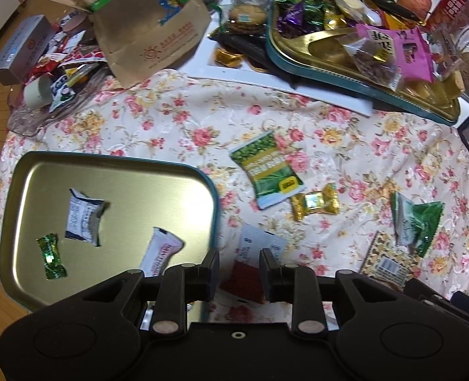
[request] Checking: how far is the brown paper bag at (151, 37) from my camera right now in cm? Roughly is fine.
[reply] 24 centimetres
[request] Compute the depth of the gold tray at (121, 179) in camera coordinates. I need it in cm. Roughly is fine.
[reply] 26 centimetres
[request] Quick one: depth of the white-pink packet at (160, 252) in cm? Roughly is fine.
[reply] 23 centimetres
[request] Find the depth of the surface at (311, 217). I need it in cm. Roughly is fine.
[reply] 25 centimetres
[request] does the green candy at (51, 256) sit further than 11 centimetres away from the lens
[reply] yes
